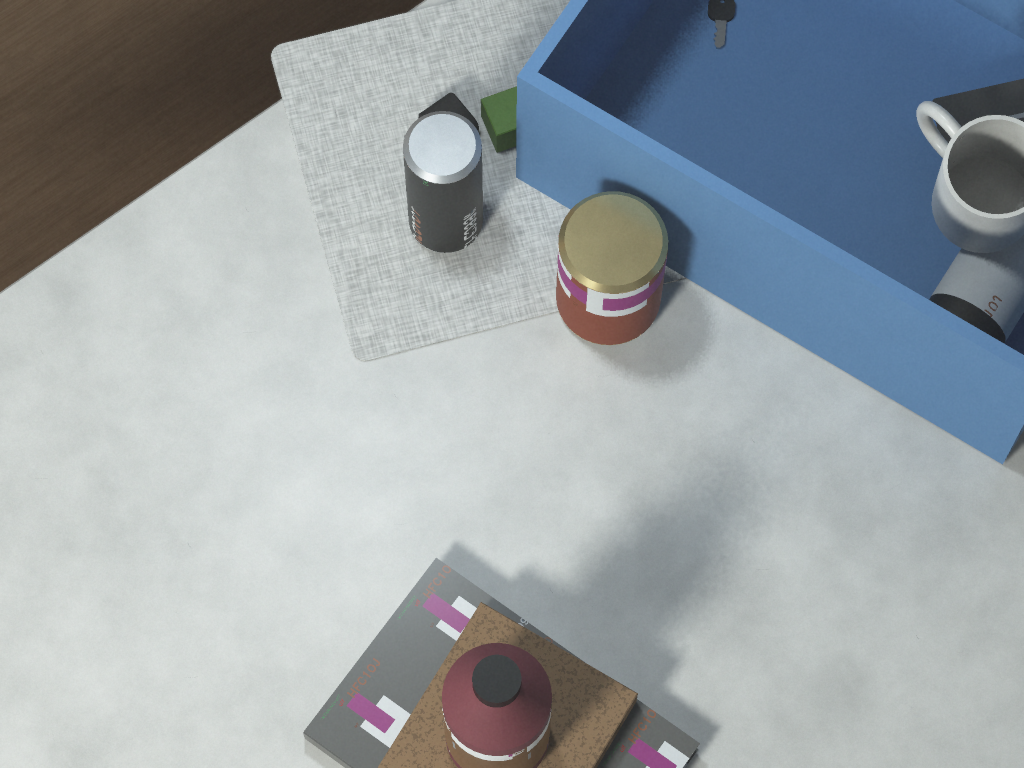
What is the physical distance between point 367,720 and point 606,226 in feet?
1.205

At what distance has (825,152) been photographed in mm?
2117

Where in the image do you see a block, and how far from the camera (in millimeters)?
[501,118], 2095 millimeters

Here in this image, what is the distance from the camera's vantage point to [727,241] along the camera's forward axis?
198.6 cm

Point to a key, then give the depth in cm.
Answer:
[721,18], 214.8 cm

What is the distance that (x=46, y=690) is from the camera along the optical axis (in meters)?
1.992

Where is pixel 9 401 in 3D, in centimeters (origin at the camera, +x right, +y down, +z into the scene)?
(-35.1, 1.2, 205.9)

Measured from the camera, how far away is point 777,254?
76.99 inches

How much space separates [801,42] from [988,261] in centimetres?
23.4

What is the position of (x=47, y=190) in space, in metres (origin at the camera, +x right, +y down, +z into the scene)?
(-0.454, -0.189, 2.885)

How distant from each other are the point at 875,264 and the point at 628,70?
230mm

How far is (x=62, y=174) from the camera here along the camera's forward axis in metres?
2.878

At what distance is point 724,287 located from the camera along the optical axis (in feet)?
6.764

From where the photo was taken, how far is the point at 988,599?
6.608ft

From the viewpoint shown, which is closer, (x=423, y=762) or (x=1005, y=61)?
(x=423, y=762)

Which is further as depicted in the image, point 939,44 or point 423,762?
point 939,44

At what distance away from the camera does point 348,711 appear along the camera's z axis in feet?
6.457

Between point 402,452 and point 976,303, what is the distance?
0.408m
